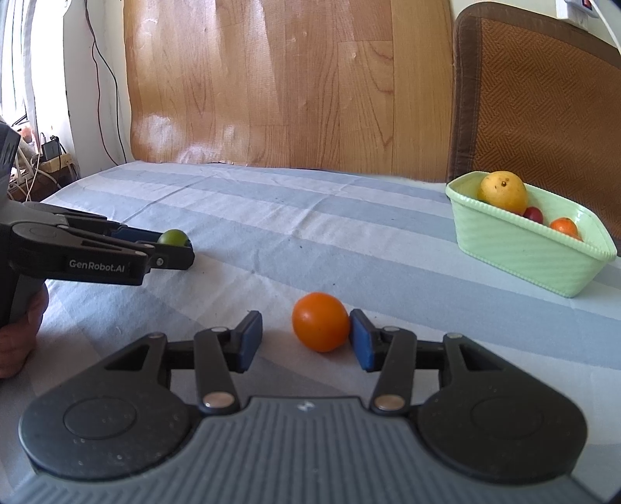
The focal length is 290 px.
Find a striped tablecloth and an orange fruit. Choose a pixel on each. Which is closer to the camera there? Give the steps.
Striped tablecloth: at (311, 217), depth: about 30.1 cm
Orange fruit: at (320, 327), depth: about 13.5 cm
Comparison: 13.5 < 30.1
Closer to the camera: orange fruit
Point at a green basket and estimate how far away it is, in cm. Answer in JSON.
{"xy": [519, 252], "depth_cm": 18.5}
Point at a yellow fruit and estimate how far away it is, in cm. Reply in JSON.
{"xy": [502, 190], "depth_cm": 25.6}
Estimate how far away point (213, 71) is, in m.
0.485
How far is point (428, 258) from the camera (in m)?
0.230
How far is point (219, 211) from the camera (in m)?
0.324
